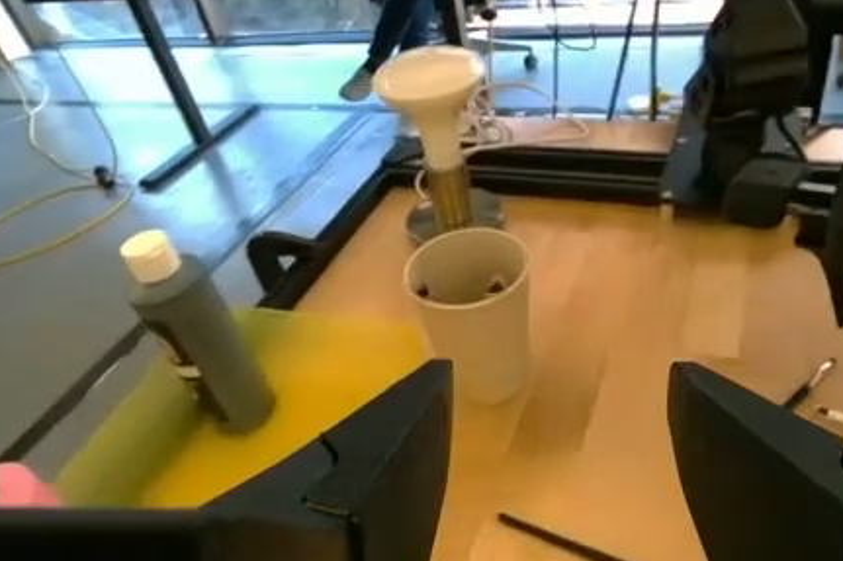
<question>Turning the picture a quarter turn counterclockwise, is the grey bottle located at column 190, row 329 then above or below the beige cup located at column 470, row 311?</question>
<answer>below</answer>
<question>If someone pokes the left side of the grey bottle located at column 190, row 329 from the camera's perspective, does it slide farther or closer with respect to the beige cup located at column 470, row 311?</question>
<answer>closer</answer>
